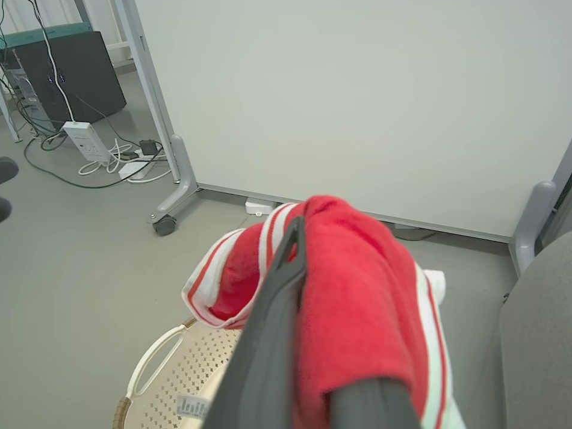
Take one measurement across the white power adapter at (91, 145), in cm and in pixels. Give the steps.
Physical span ≈ 20.1 cm
Opposite edges: (73, 121), (105, 163)
Span in the image = sqrt((105 - 73)^2 + (163 - 121)^2) = 53 px
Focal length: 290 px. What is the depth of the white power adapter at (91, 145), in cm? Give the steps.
Depth = focal length * physical span / span in the image = 290 * 20.1 / 53 = 110.0 cm
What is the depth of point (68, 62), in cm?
149.0
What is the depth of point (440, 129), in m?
0.606
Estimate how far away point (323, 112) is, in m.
0.671
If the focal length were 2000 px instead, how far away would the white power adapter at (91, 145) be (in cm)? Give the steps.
Depth = focal length * physical span / span in the image = 2000 * 20.1 / 53 = 758.5 cm
